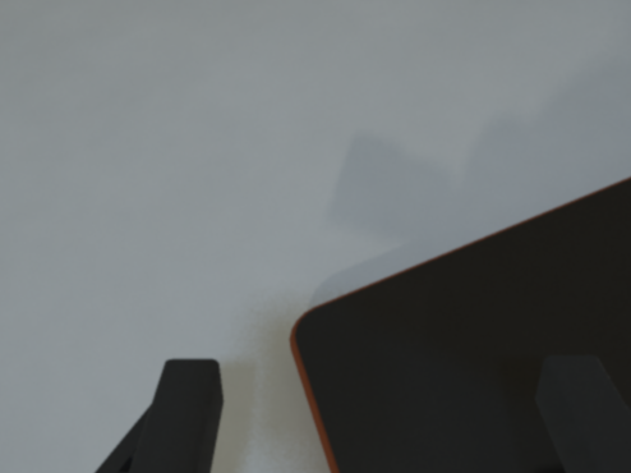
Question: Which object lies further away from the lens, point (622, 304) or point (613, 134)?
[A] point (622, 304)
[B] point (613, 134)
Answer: [B] point (613, 134)

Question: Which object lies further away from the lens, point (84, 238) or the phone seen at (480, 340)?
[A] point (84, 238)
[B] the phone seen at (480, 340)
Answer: [A] point (84, 238)

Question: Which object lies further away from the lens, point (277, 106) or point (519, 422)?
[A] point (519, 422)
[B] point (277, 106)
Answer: [B] point (277, 106)

